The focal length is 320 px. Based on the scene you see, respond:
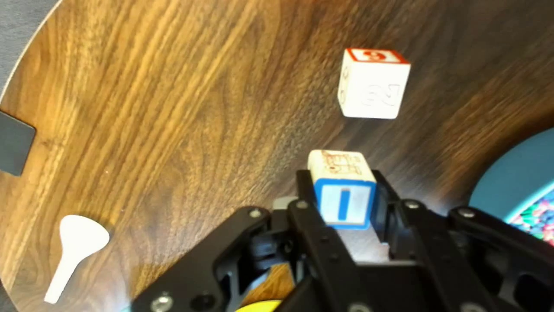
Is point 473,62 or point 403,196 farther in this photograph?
point 403,196

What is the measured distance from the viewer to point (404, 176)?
0.236 metres

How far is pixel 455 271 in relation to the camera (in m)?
0.082

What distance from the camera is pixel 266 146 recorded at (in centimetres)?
22.3

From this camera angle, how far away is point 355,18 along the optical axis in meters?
0.178

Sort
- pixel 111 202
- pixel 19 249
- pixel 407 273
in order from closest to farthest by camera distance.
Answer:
pixel 407 273, pixel 111 202, pixel 19 249

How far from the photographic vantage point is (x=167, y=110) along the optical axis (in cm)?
20.9

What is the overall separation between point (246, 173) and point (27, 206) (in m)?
0.178

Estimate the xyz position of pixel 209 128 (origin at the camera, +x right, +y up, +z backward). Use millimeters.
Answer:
(-47, 20, -215)

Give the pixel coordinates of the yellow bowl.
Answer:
(259, 307)

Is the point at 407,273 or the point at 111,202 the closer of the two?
the point at 407,273

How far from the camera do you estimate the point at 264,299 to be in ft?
1.015

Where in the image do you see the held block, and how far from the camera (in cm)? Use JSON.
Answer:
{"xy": [345, 191], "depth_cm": 14.6}

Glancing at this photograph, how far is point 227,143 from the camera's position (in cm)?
22.2

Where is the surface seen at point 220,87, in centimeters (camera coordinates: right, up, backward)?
(-3.7, 4.4, -20.0)

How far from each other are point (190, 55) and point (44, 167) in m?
0.144

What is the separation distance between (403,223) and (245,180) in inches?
5.66

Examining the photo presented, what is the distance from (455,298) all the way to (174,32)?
18.1 cm

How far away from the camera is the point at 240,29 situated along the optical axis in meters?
0.181
